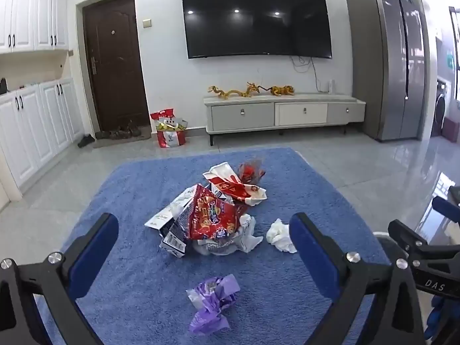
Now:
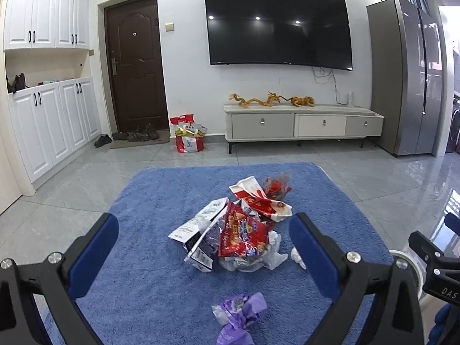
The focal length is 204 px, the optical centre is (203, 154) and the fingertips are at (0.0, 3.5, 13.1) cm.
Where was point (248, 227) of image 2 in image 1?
[216, 209]
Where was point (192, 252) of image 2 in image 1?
[165, 237]
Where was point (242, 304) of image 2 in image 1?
[214, 286]
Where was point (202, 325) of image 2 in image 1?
[179, 311]
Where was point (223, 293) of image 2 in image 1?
[199, 277]
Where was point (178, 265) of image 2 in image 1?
[155, 252]
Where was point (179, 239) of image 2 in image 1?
[154, 226]
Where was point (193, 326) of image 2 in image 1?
[170, 311]
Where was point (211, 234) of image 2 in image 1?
[182, 218]
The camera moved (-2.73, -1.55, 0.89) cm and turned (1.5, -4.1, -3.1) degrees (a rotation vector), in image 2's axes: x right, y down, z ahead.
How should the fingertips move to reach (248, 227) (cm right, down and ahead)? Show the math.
Same point in image 1: (216, 209)
Lens distortion: too large to triangulate
Estimated depth ≈ 26.5 cm
Right of the camera ≈ 6.1 cm
Down from the camera ≈ 10.0 cm
From the fingertips = (right, down, depth) - fingertips = (6.1, 10.0, 26.5) - (0.0, 3.5, 13.1) = (6.1, 6.5, 13.4) cm
If I closed now, would that point be between the fingertips? no
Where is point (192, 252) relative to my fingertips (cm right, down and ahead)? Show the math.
Same point in image 1: (165, 237)
Lens distortion: too large to triangulate
Estimated depth ≈ 26.4 cm
Right of the camera ≈ -1.6 cm
Down from the camera ≈ 13.8 cm
From the fingertips = (right, down, depth) - fingertips = (-1.6, 13.8, 26.4) - (0.0, 3.5, 13.1) = (-1.6, 10.3, 13.3) cm
If I closed now, would that point be between the fingertips? no
